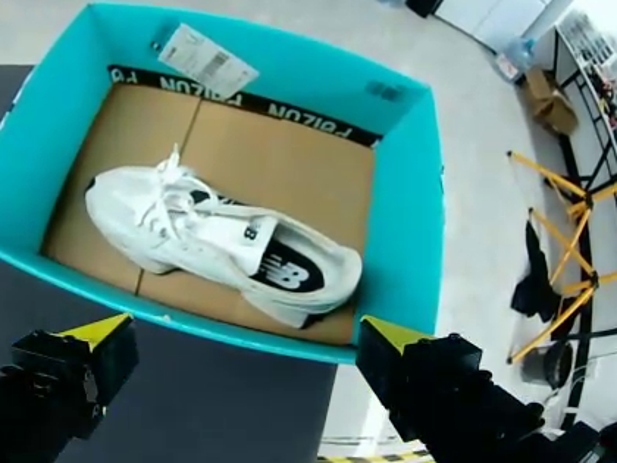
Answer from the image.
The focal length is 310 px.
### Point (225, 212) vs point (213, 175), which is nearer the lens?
Point (225, 212)

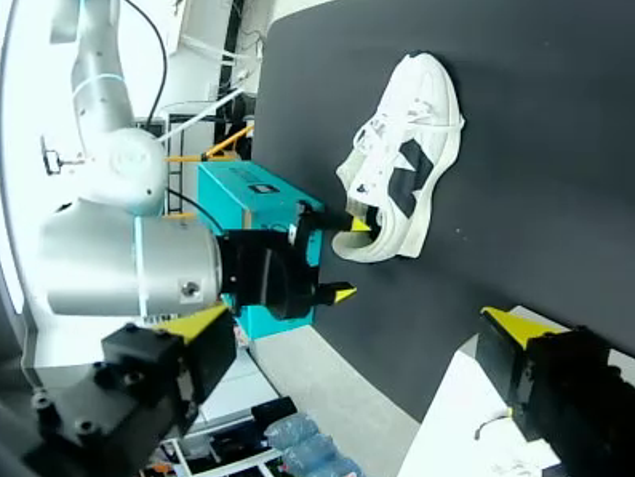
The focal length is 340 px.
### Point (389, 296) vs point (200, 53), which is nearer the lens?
Point (389, 296)

